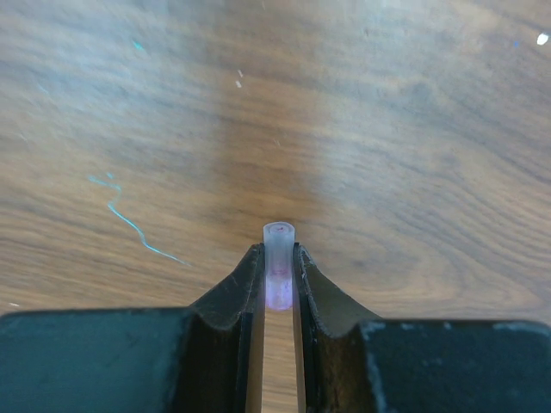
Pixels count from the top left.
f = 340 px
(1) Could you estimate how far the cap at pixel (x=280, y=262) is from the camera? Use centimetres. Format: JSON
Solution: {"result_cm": 14.8}
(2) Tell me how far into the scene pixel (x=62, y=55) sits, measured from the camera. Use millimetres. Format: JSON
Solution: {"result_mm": 115}
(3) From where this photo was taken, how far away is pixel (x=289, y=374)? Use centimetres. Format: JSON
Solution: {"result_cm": 21.6}
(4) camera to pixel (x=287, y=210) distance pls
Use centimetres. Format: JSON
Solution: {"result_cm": 15.2}
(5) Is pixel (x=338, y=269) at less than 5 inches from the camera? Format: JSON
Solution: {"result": false}
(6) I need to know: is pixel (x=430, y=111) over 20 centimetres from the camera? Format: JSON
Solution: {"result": false}
